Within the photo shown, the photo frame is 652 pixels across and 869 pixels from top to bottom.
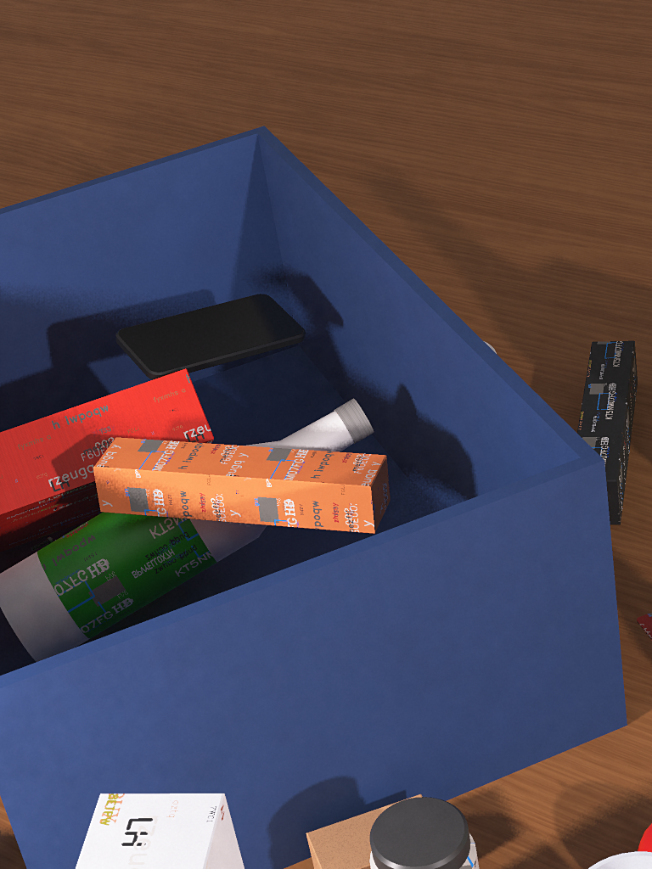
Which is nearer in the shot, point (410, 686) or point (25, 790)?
point (25, 790)

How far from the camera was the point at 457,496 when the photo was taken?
4.447 ft

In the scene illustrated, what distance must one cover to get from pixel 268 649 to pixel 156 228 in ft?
1.969

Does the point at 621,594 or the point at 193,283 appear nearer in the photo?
the point at 621,594

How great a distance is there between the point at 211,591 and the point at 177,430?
12.8 cm

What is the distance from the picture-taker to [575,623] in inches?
44.78

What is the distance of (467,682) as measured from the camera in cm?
112.7

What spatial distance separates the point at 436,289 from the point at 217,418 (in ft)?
0.893

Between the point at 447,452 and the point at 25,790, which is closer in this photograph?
the point at 25,790

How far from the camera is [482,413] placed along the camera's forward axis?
4.045 feet

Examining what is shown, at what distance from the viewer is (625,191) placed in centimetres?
182.4

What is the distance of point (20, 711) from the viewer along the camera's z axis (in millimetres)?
1007

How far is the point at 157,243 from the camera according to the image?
156.4cm

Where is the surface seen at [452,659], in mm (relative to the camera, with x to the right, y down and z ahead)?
(79, 140, 1113)

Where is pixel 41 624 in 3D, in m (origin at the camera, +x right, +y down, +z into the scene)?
(-0.206, 0.137, 1.297)

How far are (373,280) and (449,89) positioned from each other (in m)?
0.791

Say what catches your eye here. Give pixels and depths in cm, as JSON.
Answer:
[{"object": "phone", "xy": [210, 336], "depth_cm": 142.8}]

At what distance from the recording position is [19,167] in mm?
2108
